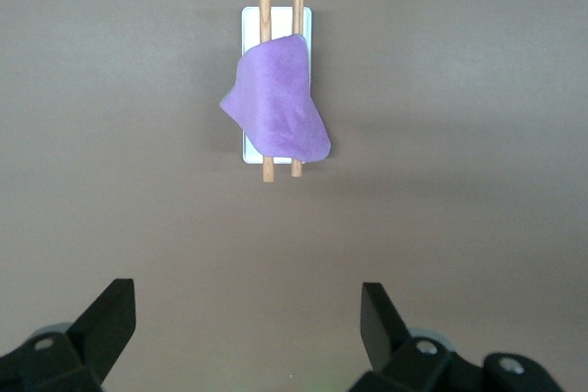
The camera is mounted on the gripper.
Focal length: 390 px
The gripper is lined up with the towel at pixel (275,109) once it moves 1.3 cm to the right and 9.4 cm up.
Ignoring sideways offset, the towel at pixel (275,109) is ahead of the fingertips along the approach axis by 32.9 cm.
